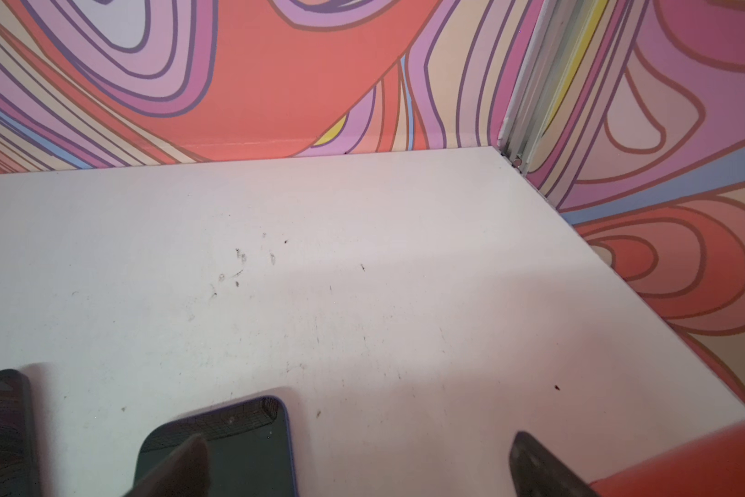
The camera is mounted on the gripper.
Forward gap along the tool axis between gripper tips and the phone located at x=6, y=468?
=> Around 2.9 centimetres to go.
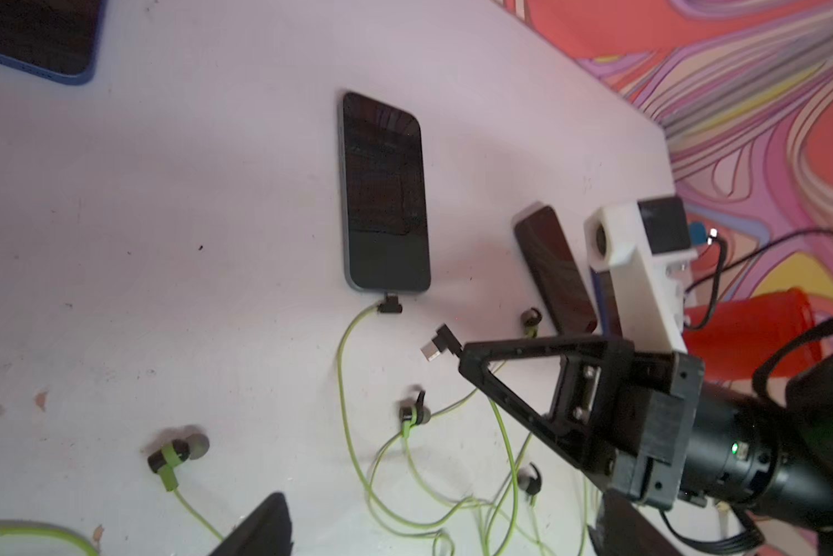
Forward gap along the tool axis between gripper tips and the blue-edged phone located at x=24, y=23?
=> Around 15.6 centimetres to go.
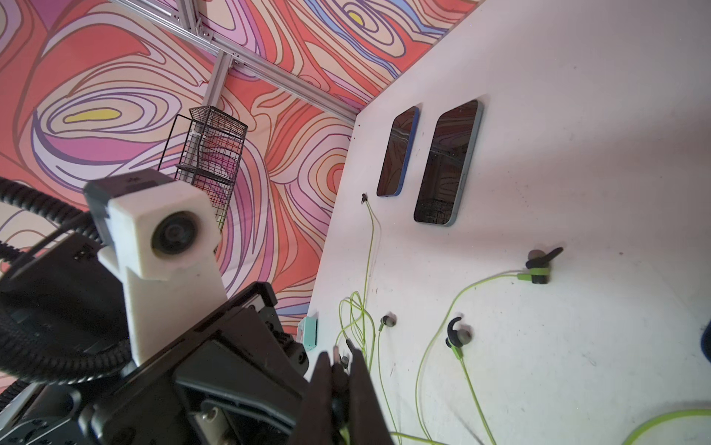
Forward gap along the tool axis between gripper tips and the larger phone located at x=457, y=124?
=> Around 28.2 centimetres to go.
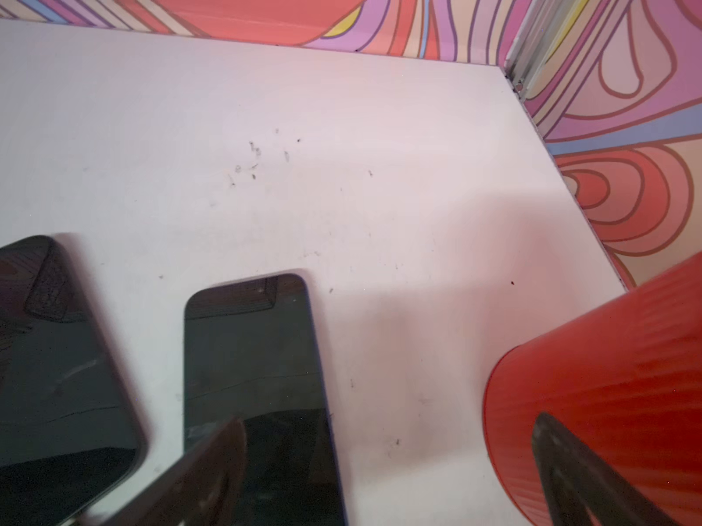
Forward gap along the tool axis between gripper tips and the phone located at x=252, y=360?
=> Around 6.7 centimetres to go.
